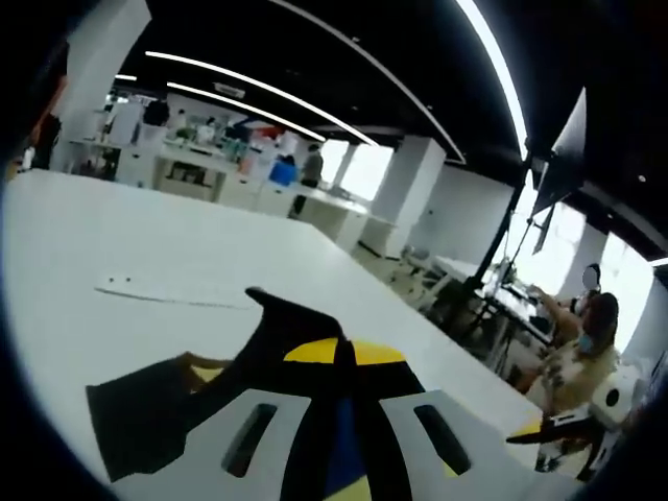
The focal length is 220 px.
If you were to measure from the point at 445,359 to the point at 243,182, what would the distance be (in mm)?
2168

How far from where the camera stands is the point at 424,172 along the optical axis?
3.901m

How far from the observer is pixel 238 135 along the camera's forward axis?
455.0cm

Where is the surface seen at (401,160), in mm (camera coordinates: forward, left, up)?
(4105, -1163, 1737)

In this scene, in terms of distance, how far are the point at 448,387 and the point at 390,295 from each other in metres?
0.346

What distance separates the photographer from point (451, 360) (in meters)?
0.408

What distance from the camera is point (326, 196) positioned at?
3111 mm

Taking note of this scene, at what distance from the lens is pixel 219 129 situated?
14.225 ft

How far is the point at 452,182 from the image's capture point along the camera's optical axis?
168.04 inches

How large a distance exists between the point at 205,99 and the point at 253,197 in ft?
14.662

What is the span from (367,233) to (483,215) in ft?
7.816

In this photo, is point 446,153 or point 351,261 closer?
point 351,261

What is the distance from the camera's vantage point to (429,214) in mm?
4535

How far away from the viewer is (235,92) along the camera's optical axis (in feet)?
13.001

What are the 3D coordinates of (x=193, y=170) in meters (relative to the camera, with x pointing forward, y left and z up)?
(3.385, 2.893, 1.472)

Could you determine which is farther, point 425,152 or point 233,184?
point 425,152

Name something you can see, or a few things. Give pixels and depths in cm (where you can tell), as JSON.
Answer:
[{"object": "seated person", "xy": [585, 346]}, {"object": "dark sleeve", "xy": [157, 402]}, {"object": "thin white strip", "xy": [167, 293], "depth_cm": 26.1}]

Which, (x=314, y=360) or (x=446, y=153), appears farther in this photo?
(x=446, y=153)
